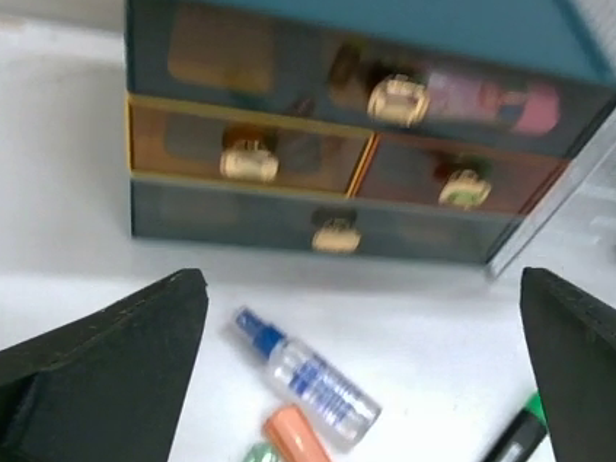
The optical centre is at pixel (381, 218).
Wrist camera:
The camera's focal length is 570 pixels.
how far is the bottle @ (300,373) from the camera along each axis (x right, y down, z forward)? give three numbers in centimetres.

(-6.0, 11.5, 42.1)

